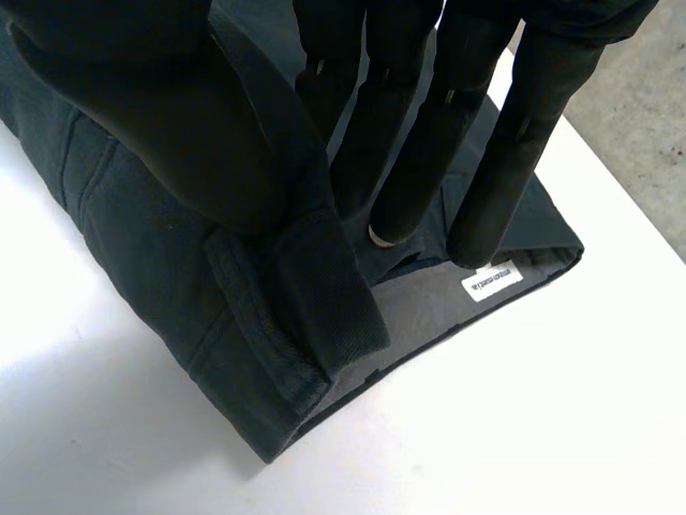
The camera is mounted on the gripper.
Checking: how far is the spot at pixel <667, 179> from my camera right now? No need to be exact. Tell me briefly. It's 23 in away.
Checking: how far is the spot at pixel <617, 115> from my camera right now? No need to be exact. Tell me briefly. It's 24 in away.
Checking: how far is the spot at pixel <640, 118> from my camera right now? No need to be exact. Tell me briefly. It's 23 in away.
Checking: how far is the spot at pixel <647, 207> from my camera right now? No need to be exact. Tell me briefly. It's 24 in away.
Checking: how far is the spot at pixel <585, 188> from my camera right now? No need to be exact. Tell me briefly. It's 21 in away.
